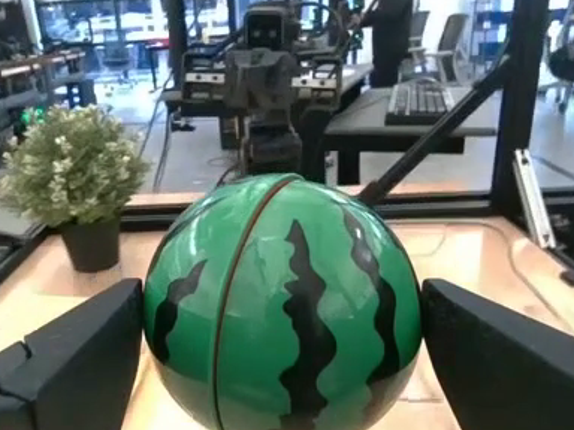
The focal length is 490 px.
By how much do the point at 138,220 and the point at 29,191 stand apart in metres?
0.228

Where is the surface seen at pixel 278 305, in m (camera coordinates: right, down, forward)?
(-0.002, 0.016, 0.088)

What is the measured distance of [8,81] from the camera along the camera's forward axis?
395.1cm

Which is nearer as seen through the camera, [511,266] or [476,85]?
[511,266]

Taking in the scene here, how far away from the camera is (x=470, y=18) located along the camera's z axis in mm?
4600

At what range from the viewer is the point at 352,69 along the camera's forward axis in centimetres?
136.0

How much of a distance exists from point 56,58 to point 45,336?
4815mm

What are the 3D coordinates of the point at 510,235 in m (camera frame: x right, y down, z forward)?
(0.309, 0.028, 0.703)

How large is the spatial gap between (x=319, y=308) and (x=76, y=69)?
4926mm

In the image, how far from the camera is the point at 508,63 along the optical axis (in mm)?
684

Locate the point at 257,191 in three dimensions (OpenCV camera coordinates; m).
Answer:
(-0.006, -0.005, 0.102)

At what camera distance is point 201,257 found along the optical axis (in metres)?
0.094

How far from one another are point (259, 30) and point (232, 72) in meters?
0.076

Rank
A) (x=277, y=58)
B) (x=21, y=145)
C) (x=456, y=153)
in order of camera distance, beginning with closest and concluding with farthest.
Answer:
(x=277, y=58), (x=21, y=145), (x=456, y=153)

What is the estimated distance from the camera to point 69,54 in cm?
427.9

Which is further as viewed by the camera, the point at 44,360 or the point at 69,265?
the point at 69,265

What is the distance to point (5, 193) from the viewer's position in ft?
1.789

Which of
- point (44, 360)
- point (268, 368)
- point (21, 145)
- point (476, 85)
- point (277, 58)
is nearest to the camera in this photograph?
point (44, 360)

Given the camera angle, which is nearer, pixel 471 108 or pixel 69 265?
pixel 69 265

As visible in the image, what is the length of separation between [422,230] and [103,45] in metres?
4.439

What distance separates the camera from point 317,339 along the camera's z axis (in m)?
0.088

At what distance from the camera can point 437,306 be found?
0.335 feet

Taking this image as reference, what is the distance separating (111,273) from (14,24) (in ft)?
14.335
